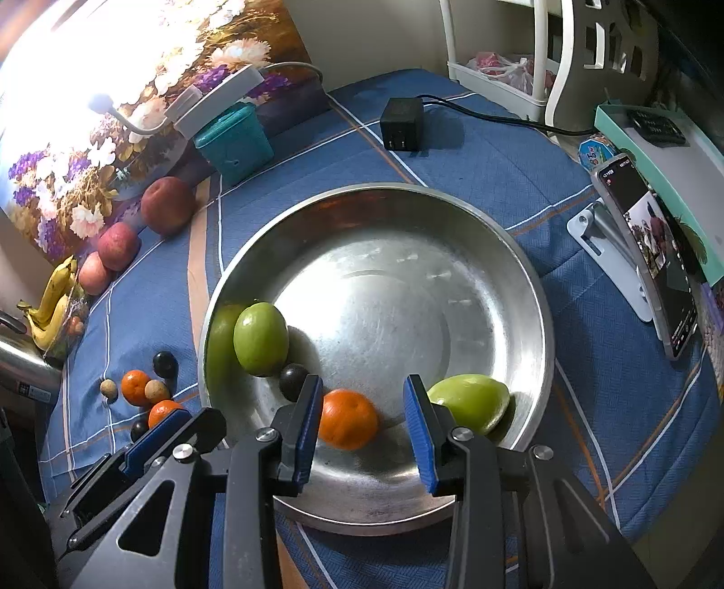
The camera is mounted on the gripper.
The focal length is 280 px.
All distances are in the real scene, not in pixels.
Between the point at 477,327 and the point at 442,369, the distance is 3.7 centimetres.
The camera depth at the point at 389,243 is 21.1 centimetres.
The point at 197,408 has a depth from the camera of 19.7 centimetres.
The distance from the camera to the point at 451,156 is 23.9 centimetres.
The range from the camera to the point at 130,248 is 30.2 centimetres.
A string stretched from the point at 451,156 to the point at 130,248 would measure 44.8 centimetres.
